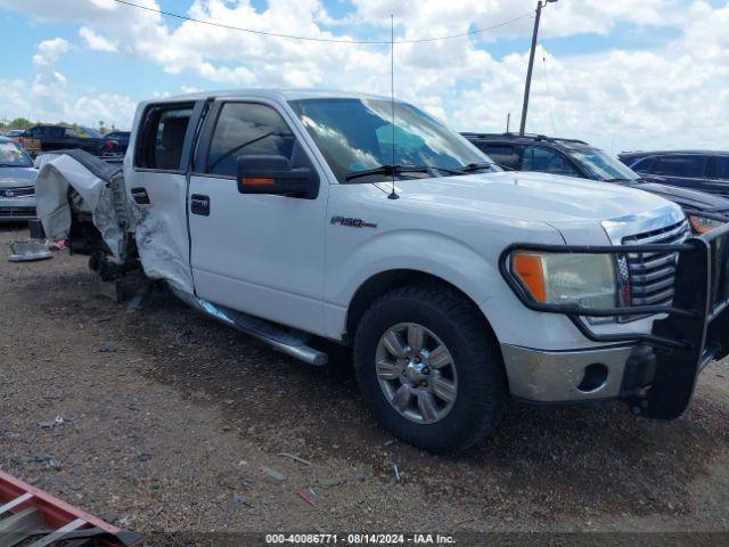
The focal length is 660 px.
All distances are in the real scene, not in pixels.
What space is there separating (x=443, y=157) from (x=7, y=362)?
339cm

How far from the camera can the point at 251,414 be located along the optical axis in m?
4.00

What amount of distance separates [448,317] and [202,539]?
1.48 m

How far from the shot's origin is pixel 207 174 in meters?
4.61

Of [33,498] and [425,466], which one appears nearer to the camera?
[33,498]

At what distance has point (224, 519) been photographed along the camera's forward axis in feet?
9.62

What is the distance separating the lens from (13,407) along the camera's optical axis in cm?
396

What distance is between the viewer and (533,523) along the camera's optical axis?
2.96 meters

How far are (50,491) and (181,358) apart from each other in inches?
73.6

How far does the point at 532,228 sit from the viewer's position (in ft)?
9.73

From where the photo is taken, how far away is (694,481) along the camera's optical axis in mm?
3393

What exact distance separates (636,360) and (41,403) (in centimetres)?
340

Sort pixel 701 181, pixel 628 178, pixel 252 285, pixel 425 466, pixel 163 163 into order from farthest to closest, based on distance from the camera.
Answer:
pixel 701 181, pixel 628 178, pixel 163 163, pixel 252 285, pixel 425 466

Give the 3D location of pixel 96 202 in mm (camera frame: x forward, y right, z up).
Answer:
(5793, -2363, 627)

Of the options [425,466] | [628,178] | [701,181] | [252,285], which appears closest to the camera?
[425,466]

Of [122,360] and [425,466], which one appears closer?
[425,466]

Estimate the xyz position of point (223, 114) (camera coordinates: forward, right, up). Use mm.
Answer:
(4664, -998, 1127)

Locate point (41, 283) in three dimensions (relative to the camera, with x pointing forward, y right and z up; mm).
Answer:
(7094, -3483, -104)

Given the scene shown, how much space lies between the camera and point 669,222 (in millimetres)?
3428

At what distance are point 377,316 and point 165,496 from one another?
1363mm

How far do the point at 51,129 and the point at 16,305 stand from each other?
19883mm

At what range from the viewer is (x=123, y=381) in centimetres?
446

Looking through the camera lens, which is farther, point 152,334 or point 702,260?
point 152,334
